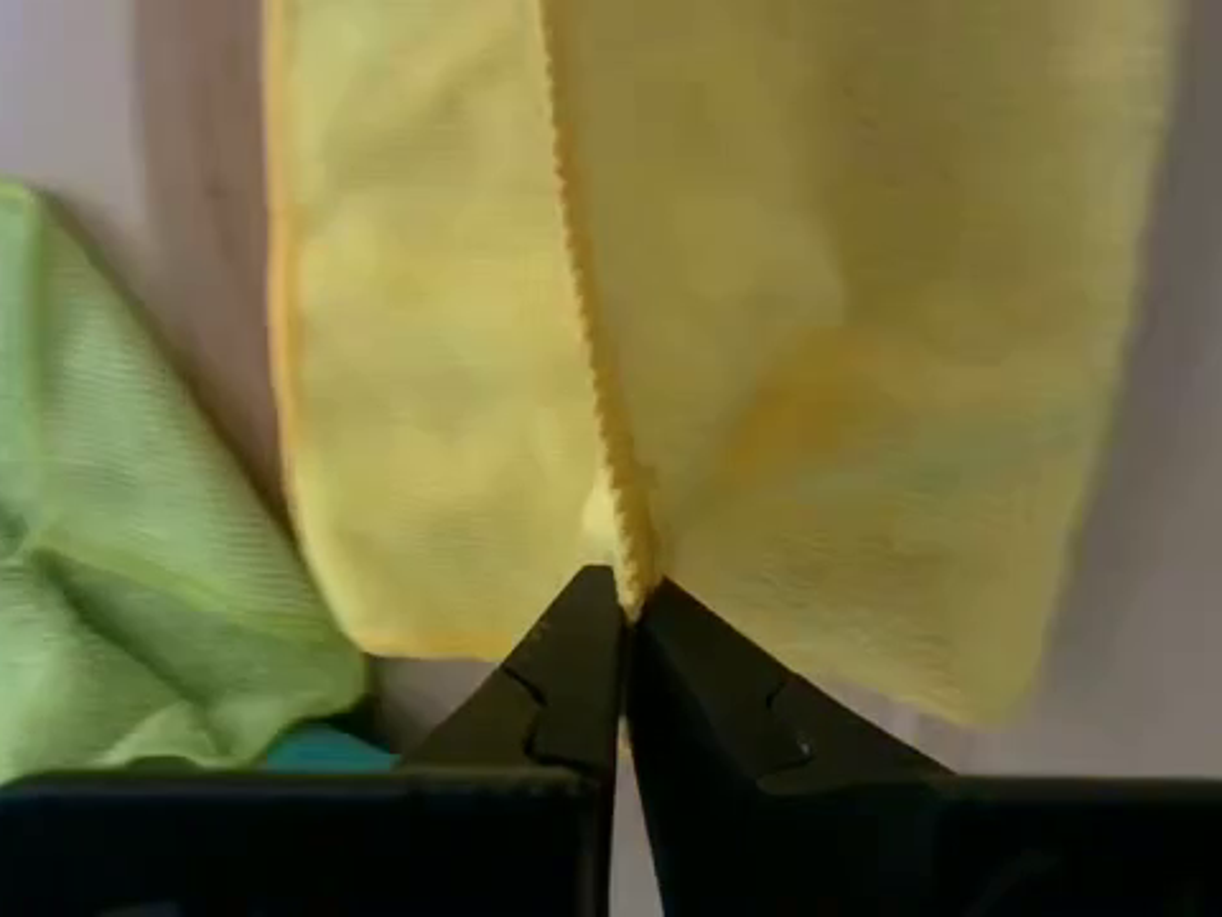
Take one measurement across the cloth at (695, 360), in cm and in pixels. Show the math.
Actual size ≈ 15.7 cm
Endpoints: (276, 360), (1118, 360)
Size in pixels = 1118 - 276 = 842 px
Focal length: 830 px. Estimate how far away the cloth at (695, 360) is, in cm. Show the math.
Distance = focal length * actual size / size in pixels = 830 * 15.7 / 842 = 15.5 cm
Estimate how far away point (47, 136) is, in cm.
17.4
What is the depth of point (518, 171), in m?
0.14
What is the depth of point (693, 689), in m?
0.07
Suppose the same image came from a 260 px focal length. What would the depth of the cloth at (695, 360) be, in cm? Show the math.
Distance = focal length * actual size / size in pixels = 260 * 15.7 / 842 = 4.8 cm
